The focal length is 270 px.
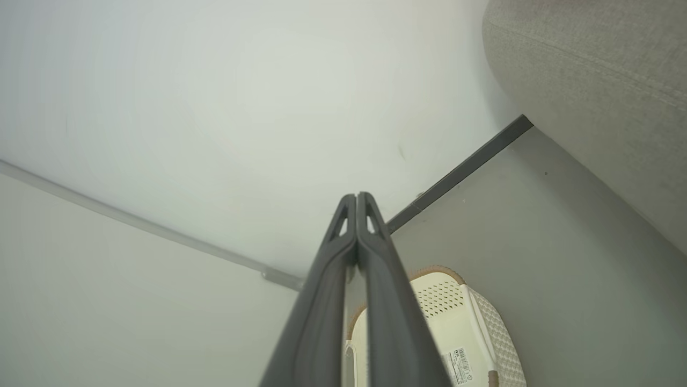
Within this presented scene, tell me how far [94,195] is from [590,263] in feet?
3.509

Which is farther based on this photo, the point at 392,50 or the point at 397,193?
the point at 397,193

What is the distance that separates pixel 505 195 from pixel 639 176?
0.357 m

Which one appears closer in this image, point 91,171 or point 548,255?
point 548,255

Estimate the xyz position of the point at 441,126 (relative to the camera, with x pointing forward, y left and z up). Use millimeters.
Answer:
(575, -212, 140)

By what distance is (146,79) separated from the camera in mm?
491

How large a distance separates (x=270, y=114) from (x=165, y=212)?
0.445 m

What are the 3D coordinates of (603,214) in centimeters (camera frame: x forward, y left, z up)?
(40.6, -41.2, -3.6)

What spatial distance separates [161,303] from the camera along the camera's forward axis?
646 mm

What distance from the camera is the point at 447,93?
20.68 inches

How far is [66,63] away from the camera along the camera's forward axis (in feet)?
1.503

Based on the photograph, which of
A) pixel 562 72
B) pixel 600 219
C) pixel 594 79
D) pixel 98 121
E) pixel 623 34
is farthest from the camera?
pixel 98 121

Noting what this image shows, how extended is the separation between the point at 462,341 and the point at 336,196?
417 mm

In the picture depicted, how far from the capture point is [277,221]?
2.492 feet

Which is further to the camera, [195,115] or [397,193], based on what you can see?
[397,193]

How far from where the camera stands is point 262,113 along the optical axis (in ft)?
1.795

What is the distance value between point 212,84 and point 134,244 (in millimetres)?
494

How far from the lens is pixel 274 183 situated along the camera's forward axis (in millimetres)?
670

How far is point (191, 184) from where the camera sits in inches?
26.18

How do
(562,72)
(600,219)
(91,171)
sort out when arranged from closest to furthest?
(562,72)
(600,219)
(91,171)

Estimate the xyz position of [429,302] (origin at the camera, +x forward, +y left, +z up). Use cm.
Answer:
(51.7, -16.9, -21.7)

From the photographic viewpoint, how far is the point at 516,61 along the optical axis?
31.7cm

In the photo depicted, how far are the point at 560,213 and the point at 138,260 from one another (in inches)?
37.24
